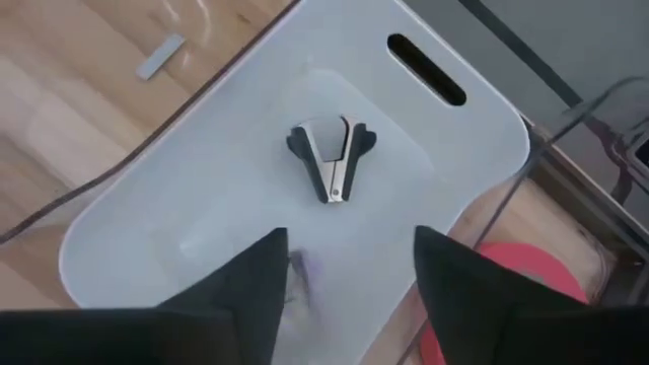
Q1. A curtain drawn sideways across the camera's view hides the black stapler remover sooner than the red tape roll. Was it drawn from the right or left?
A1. Left

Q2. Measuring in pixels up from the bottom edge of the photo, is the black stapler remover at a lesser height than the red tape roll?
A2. No

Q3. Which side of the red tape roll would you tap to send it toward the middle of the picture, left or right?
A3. Right

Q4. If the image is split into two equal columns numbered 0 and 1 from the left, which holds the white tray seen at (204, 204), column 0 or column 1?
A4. Column 0

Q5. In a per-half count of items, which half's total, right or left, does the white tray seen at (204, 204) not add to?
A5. Right

